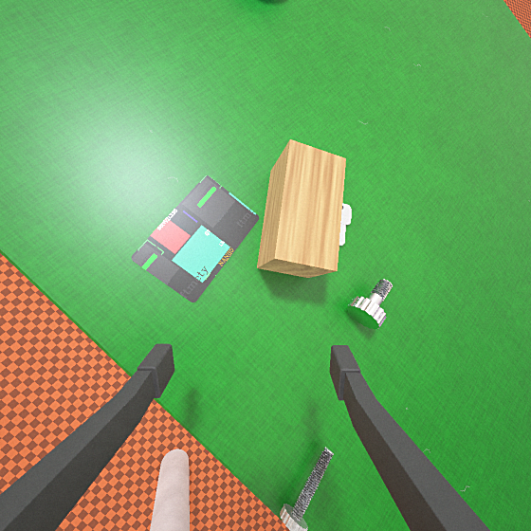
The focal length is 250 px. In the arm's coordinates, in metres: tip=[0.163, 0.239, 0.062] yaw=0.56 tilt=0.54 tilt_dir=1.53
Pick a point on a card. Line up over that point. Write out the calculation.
Card: pixel (196, 239)
Spot straight below the gripper: (227, 339)
Gap right in the image ≈ -0.025 m
Gap up in the image ≈ 0.073 m
Image right, in the arm's axes = (cos(yaw), sin(yaw)) = (cos(0.56), sin(0.56)) = (0.847, 0.531)
Image up, in the arm's axes = (-sin(yaw), cos(yaw)) = (-0.531, 0.847)
Move = gap right × image right + gap up × image up = -0.025 × (0.847, 0.531) + 0.073 × (-0.531, 0.847) = (-0.060, 0.049) m
New position = tip + move = (0.163, 0.239) + (-0.060, 0.049) = (0.103, 0.288) m
Distance to move = √((-0.060)² + 0.049²) = 0.077 m
Lined up before the move (within 0.02 m)? 0.077 ≥ 0.02, so no
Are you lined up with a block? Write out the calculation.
Block: pixel (302, 212)
Spot straight below the gripper: (227, 339)
Gap right in the image ≈ 0.042 m
Gap up in the image ≈ 0.086 m
Image right, in the arm's axes = (cos(yaw), sin(yaw)) = (cos(0.56), sin(0.56)) = (0.847, 0.531)
Image up, in the arm's axes = (-sin(yaw), cos(yaw)) = (-0.531, 0.847)
Move = gap right × image right + gap up × image up = 0.042 × (0.847, 0.531) + 0.086 × (-0.531, 0.847) = (-0.010, 0.095) m
New position = tip + move = (0.163, 0.239) + (-0.010, 0.095) = (0.153, 0.334) m
Distance to move = √((-0.010)² + 0.095²) = 0.096 m
Lined up (within 0.02 m)? 0.096 ≥ 0.02, so no
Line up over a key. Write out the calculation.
Key: pixel (345, 222)
Spot straight below the gripper: (227, 339)
Gap right in the image ≈ 0.102 m
Gap up in the image ≈ 0.099 m
Image right, in the arm's axes = (cos(yaw), sin(yaw)) = (cos(0.56), sin(0.56)) = (0.847, 0.531)
Image up, in the arm's axes = (-sin(yaw), cos(yaw)) = (-0.531, 0.847)
Move = gap right × image right + gap up × image up = 0.102 × (0.847, 0.531) + 0.099 × (-0.531, 0.847) = (0.034, 0.138) m
New position = tip + move = (0.163, 0.239) + (0.034, 0.138) = (0.197, 0.377) m
Distance to move = √(0.034² + 0.138²) = 0.142 m
Lined up before the move (within 0.02 m)? 0.142 ≥ 0.02, so no
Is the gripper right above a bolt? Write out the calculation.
Bolt: pixel (369, 307)
Spot straight below the gripper: (227, 339)
Gap right in the image ≈ 0.104 m
Gap up in the image ≈ 0.023 m
Image right, in the arm's axes = (cos(yaw), sin(yaw)) = (cos(0.56), sin(0.56)) = (0.847, 0.531)
Image up, in the arm's axes = (-sin(yaw), cos(yaw)) = (-0.531, 0.847)
Move = gap right × image right + gap up × image up = 0.104 × (0.847, 0.531) + 0.023 × (-0.531, 0.847) = (0.076, 0.075) m
New position = tip + move = (0.163, 0.239) + (0.076, 0.075) = (0.239, 0.314) m
Distance to move = √(0.076² + 0.075²) = 0.107 m
Lined up (within 0.02 m)? 0.107 ≥ 0.02, so no
